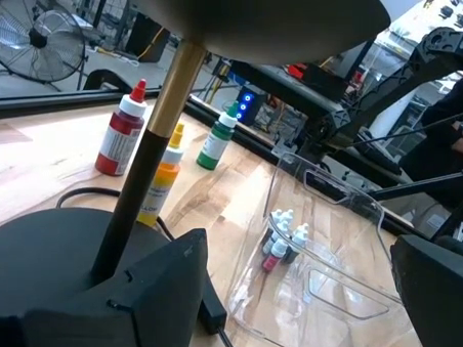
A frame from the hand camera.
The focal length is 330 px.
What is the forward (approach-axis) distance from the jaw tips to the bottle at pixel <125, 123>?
0.296 meters

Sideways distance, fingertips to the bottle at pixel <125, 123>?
left 0.186 meters

